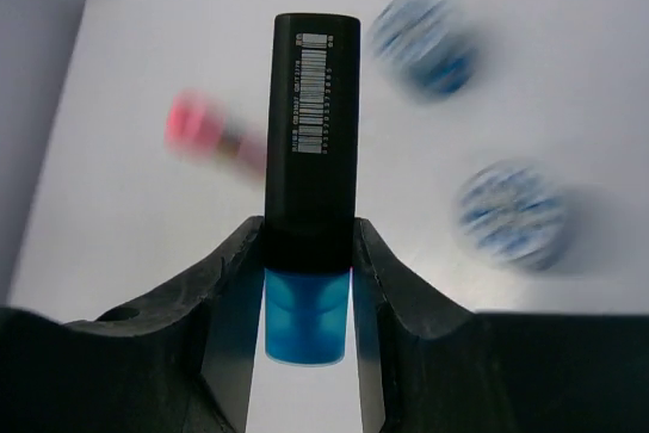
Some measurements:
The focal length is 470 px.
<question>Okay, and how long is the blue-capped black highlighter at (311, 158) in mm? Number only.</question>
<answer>100</answer>
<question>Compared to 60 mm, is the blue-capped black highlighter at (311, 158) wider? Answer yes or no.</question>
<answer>No.</answer>
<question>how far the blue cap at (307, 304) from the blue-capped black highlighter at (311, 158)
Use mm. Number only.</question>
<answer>42</answer>
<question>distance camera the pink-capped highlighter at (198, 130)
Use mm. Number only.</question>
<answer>384</answer>
